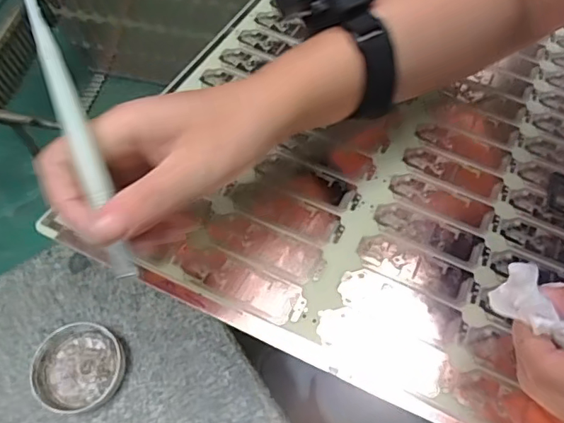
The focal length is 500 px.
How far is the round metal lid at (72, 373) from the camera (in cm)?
34.2
